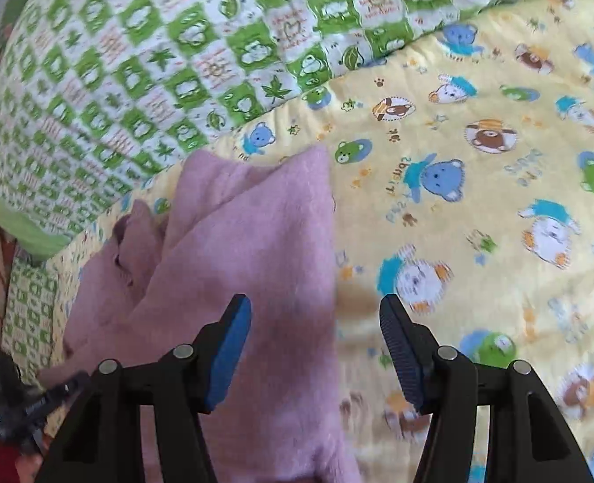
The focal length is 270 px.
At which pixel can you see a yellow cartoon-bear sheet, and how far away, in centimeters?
(516,212), 10.0 centimeters

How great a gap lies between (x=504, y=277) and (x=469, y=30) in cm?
18.7

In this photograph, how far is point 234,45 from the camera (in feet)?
0.623

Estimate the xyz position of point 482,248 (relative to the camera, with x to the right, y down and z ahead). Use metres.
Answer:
(0.087, 0.004, 0.107)

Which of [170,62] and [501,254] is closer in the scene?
[501,254]

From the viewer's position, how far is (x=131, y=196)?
1.076ft

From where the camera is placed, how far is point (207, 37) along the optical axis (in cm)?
18.2

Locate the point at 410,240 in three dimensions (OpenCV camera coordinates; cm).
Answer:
(5.7, 0.0, 12.9)

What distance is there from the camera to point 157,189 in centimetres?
30.0

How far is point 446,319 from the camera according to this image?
111 millimetres

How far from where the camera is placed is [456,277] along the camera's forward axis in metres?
0.112

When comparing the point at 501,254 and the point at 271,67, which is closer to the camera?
the point at 501,254

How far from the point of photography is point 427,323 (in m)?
0.115

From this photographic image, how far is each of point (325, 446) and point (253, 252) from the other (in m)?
0.116

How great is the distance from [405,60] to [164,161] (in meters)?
0.292

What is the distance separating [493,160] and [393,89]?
0.098 meters

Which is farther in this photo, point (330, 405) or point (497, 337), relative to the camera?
point (330, 405)

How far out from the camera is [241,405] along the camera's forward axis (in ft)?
0.417
